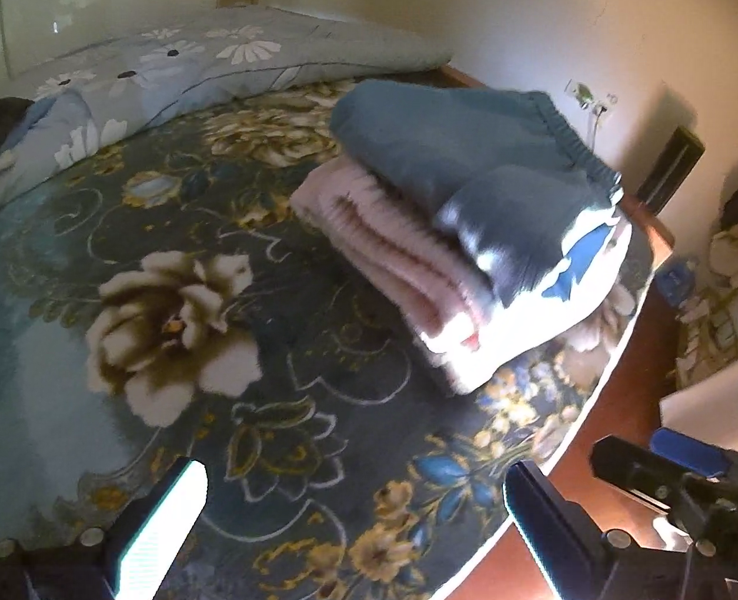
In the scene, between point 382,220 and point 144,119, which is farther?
point 144,119

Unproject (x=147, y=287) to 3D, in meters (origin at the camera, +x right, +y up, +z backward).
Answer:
(-0.189, 0.016, -0.272)

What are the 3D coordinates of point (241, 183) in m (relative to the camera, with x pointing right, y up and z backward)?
(-0.138, 0.132, -0.371)

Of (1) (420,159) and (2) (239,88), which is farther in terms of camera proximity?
(2) (239,88)

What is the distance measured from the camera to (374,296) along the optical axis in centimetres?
30.8

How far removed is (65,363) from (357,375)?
0.24 metres

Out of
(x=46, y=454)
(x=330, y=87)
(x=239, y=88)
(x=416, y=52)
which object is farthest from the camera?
(x=416, y=52)

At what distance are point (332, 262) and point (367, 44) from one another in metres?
0.59

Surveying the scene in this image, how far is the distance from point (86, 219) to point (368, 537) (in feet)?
1.38

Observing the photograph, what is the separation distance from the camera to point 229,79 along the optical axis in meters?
0.47

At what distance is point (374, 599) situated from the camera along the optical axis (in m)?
0.18

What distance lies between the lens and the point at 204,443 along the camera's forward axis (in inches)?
8.27

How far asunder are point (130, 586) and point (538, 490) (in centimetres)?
11.1

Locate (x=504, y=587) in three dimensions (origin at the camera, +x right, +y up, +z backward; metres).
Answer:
(0.310, -0.604, -0.561)

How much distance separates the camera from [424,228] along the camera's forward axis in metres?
0.20

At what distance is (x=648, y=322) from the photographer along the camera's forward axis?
3.780 feet

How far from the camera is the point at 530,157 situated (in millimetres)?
236

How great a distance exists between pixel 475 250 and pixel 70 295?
1.102 ft

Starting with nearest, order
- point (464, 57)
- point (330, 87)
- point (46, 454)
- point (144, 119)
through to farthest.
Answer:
point (46, 454), point (144, 119), point (330, 87), point (464, 57)

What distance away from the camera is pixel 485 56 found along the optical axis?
1.52m

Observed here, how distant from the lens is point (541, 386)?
300 millimetres

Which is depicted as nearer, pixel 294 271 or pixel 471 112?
pixel 471 112

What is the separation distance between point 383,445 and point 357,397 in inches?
1.54
